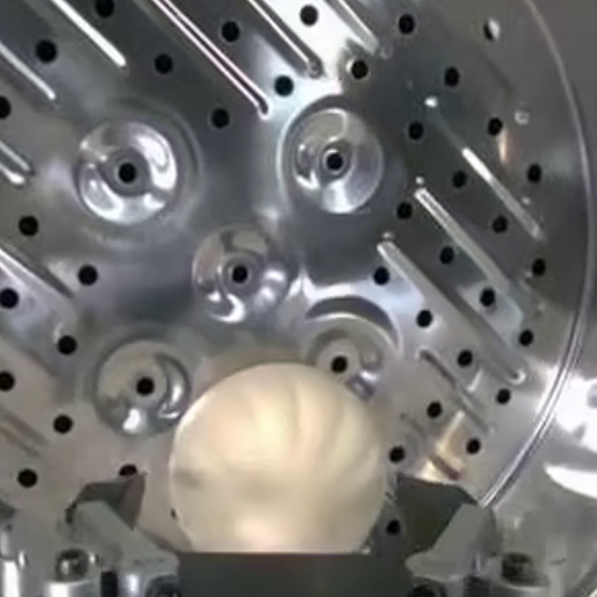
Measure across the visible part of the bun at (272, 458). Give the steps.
Actual size ≈ 8.1 cm
Edges: (169, 458), (388, 458)
Apparent size = 388 - 169 = 219 px
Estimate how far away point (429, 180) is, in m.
0.244
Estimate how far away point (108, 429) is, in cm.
23.7
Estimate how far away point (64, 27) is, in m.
0.207
